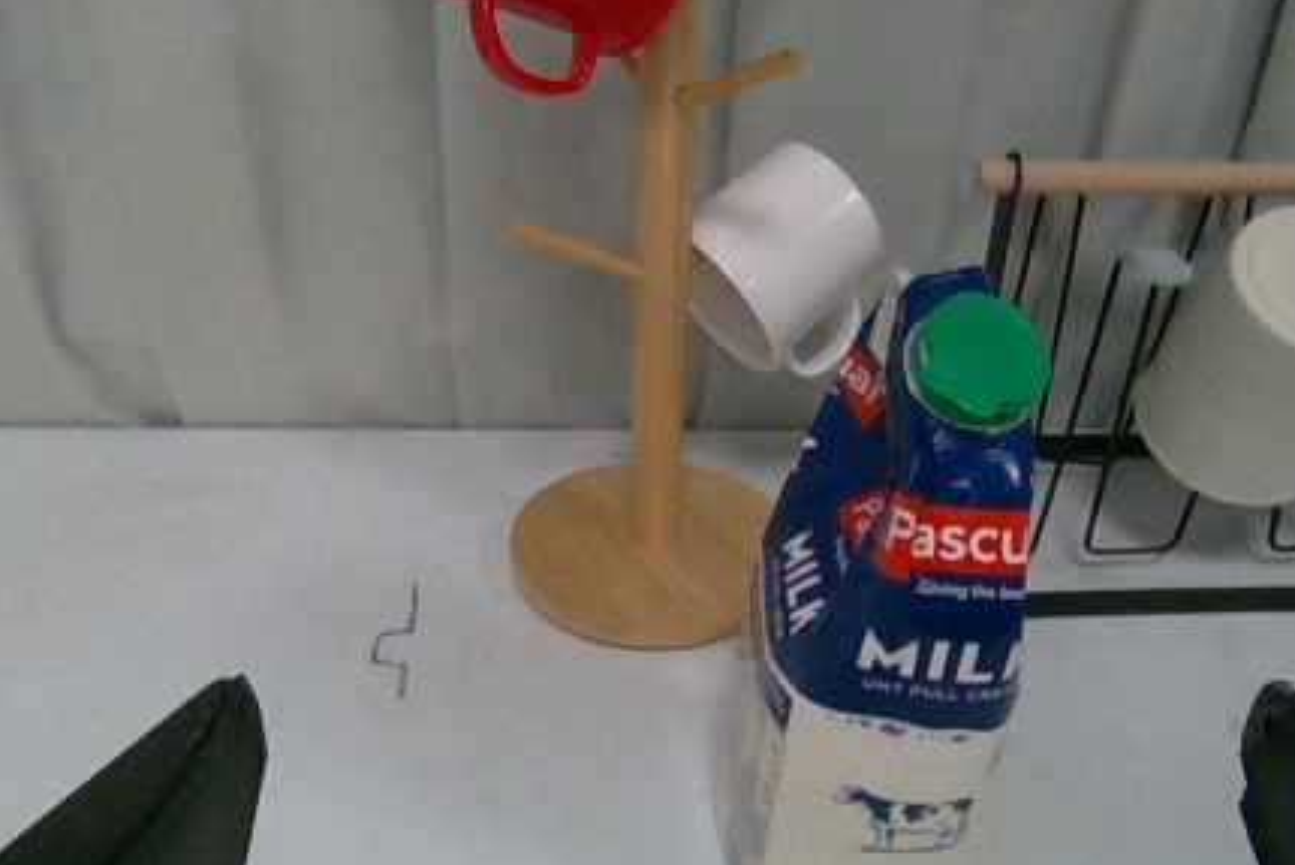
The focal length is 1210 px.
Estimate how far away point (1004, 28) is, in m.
0.508
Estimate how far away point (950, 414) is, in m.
0.270
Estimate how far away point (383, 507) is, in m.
0.573
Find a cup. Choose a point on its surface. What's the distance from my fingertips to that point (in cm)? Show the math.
Where the fingertips would meet: at (726, 691), depth ~ 10.2 cm
Cup: at (790, 236), depth ~ 46.3 cm
Forward = object depth - fingertip depth = 46.3 - 10.2 = 36.1 cm
Right of the fingertips ~ 5.6 cm
Down from the fingertips ~ -9.9 cm
Distance = sqrt(forward**2 + right**2 + down**2) = sqrt(36.1**2 + 5.6**2 + (-9.9)**2) = 37.8 cm
